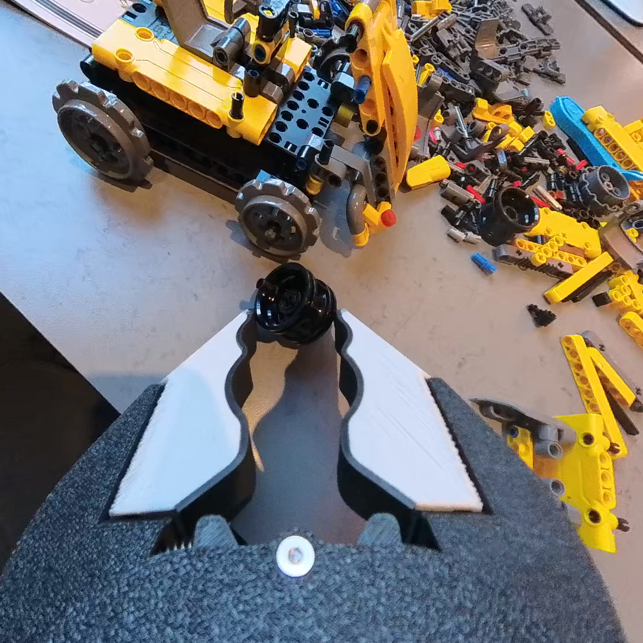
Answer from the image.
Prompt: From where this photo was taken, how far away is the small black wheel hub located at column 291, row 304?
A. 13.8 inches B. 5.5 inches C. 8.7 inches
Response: B

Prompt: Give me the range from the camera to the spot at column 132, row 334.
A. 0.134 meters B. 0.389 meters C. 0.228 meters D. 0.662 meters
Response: A

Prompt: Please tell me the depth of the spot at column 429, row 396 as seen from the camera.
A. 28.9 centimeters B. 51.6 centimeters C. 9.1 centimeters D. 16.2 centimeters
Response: C

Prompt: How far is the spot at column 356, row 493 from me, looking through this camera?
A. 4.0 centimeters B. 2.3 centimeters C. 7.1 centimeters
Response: C

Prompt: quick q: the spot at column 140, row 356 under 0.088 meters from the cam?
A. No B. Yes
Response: A

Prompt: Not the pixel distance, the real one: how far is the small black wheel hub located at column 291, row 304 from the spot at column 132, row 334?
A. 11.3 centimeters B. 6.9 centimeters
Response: B

